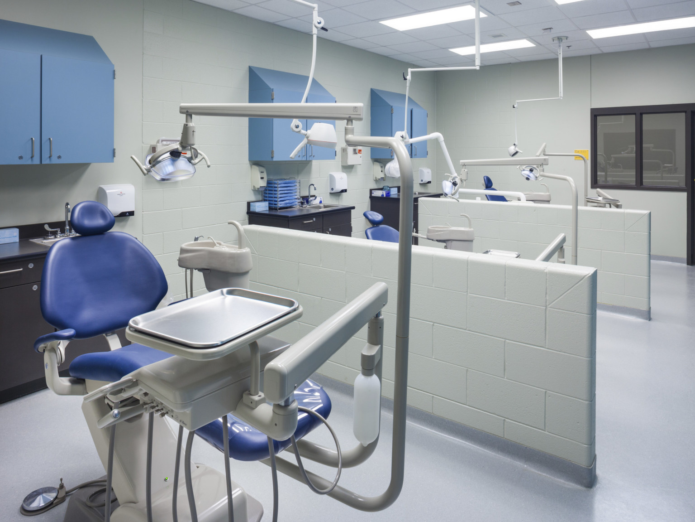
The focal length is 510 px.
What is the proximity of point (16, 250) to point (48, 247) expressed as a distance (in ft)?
0.56

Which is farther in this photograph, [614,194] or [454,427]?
[614,194]

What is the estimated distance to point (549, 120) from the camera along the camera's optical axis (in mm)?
7609

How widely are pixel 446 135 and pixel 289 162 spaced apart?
12.6 ft

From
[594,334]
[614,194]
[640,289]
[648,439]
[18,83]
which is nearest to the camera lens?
[594,334]

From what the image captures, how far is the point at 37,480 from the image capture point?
2.32m

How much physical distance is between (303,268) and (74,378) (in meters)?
1.58

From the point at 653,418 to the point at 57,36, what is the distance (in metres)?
4.49

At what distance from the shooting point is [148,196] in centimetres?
430

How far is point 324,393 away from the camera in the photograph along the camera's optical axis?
1.69 metres

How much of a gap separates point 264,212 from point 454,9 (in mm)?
2736

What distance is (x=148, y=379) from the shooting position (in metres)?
1.09

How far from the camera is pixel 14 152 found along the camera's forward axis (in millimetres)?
3137

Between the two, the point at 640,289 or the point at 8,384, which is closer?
the point at 8,384

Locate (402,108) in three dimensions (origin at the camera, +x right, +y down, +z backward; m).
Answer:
(0.75, -2.09, -6.94)

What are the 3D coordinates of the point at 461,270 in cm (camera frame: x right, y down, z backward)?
(58, 5, -255)

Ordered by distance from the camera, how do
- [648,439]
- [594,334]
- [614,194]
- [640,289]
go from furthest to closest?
1. [614,194]
2. [640,289]
3. [648,439]
4. [594,334]

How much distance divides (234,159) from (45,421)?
2.98m

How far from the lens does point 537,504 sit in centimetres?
212

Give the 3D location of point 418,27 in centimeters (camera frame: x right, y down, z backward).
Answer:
(78, -258, -559)

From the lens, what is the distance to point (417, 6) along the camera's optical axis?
15.8 feet

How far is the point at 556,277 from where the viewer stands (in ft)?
7.39
